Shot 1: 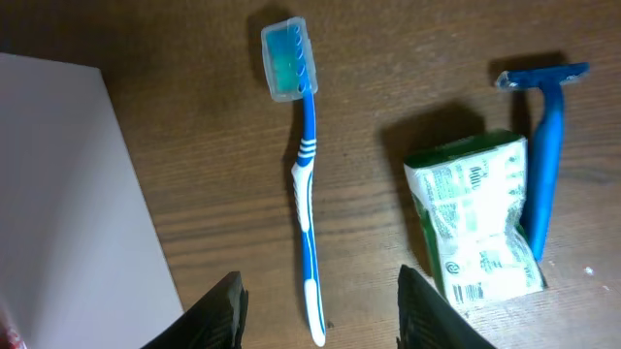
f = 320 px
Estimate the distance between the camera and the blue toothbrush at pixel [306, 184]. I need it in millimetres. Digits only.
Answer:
170
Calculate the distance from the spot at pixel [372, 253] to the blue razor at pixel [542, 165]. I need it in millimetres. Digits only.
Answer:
105
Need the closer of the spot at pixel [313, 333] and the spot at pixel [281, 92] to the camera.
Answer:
spot at pixel [281, 92]
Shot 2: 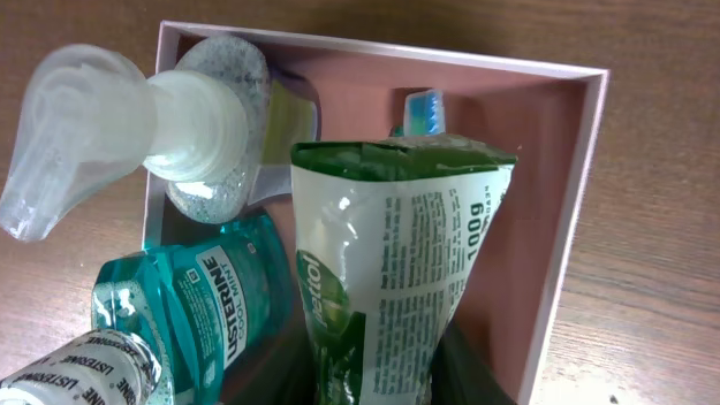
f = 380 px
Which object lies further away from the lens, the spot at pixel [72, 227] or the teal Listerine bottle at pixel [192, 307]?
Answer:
spot at pixel [72, 227]
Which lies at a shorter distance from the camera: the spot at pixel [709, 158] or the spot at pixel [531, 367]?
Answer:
spot at pixel [531, 367]
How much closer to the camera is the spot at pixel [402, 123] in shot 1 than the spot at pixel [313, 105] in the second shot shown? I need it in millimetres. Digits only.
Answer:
56
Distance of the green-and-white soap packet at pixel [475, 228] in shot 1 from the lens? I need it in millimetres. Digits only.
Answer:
157
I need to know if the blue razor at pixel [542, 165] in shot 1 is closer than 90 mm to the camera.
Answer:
no
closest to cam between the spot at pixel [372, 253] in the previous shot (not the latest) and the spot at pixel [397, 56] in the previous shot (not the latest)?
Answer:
spot at pixel [397, 56] in the previous shot (not the latest)
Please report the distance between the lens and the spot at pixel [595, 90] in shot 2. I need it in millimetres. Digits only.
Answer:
148
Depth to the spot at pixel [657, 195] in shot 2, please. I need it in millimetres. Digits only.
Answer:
231
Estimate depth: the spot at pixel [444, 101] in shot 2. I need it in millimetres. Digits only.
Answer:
241
